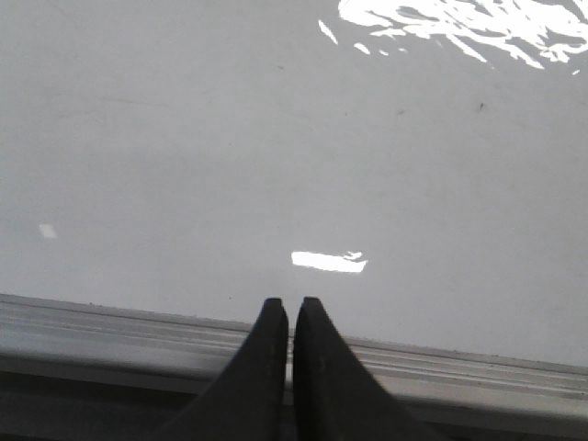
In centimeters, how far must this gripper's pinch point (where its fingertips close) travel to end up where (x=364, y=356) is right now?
5.6

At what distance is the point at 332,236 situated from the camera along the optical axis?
16.3 cm

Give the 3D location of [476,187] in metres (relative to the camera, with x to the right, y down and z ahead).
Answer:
(0.066, -0.005, 0.166)

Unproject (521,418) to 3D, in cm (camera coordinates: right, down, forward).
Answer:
(8.0, 7.7, 16.2)

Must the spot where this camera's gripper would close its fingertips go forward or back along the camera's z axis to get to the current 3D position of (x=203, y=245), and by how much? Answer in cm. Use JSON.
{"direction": "forward", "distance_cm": 4.4}

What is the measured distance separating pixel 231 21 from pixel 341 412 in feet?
0.460

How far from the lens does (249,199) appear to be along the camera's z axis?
162mm

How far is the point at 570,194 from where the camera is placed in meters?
0.167

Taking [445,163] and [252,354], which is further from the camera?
[445,163]

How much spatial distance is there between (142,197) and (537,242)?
14.2cm

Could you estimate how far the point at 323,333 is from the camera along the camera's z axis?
0.093 metres

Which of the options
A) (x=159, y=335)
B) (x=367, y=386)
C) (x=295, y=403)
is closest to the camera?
(x=367, y=386)

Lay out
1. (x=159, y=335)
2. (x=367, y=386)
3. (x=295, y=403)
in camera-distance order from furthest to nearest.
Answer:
1. (x=159, y=335)
2. (x=295, y=403)
3. (x=367, y=386)

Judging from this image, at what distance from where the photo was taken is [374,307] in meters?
0.162

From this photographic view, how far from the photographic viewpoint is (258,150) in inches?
6.41

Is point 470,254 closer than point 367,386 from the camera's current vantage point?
No

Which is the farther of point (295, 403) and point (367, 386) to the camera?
point (295, 403)

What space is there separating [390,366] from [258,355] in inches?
3.62

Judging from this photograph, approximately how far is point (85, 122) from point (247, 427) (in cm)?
13.2

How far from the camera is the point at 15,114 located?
160 millimetres

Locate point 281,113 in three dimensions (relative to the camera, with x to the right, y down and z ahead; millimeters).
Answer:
(-5, -32, 164)

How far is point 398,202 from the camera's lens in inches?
6.46

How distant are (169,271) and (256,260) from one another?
31 millimetres

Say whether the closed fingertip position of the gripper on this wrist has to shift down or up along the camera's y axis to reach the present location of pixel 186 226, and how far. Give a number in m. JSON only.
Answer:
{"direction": "up", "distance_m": 0.024}

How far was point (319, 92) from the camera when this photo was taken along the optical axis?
16.5cm

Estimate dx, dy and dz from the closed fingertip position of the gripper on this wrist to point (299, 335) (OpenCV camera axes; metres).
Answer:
(0.002, -0.005, -0.020)

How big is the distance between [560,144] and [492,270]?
53mm
